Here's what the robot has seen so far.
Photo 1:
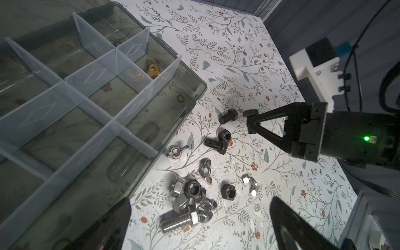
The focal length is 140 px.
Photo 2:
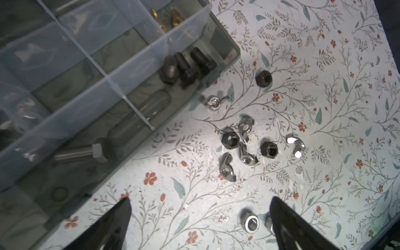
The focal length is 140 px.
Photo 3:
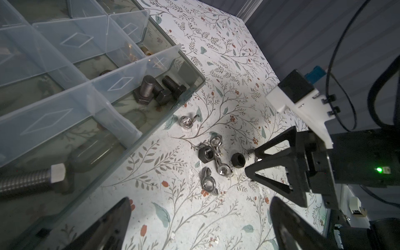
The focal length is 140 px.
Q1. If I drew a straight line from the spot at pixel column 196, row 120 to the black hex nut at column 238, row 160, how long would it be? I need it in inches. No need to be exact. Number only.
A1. 4

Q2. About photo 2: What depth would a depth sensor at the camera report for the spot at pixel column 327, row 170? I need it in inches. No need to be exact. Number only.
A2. 10

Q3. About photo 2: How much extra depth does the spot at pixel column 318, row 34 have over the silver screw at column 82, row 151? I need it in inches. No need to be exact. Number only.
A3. 6

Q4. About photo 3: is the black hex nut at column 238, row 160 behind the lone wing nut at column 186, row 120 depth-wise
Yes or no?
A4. Yes

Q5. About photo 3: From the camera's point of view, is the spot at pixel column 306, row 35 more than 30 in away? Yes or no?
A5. No

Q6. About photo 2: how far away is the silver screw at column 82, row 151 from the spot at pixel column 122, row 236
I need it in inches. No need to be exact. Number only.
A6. 4

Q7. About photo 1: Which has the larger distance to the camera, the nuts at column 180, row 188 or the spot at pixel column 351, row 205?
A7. spot at pixel column 351, row 205

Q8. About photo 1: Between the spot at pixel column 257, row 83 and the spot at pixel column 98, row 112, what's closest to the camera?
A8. spot at pixel column 98, row 112

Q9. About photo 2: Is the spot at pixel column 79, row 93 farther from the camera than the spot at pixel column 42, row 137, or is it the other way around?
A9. spot at pixel column 79, row 93

